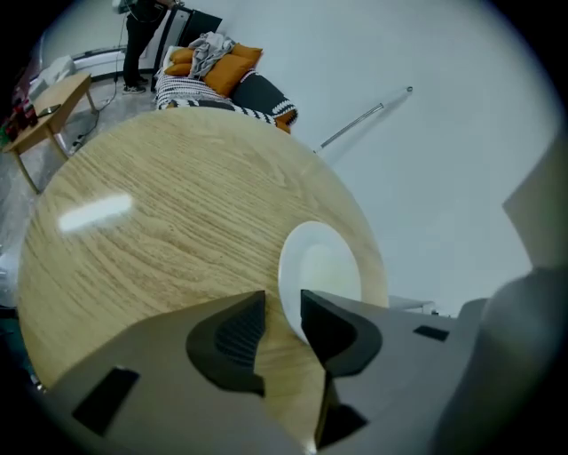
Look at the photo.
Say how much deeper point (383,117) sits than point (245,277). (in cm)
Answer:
about 30.4 cm
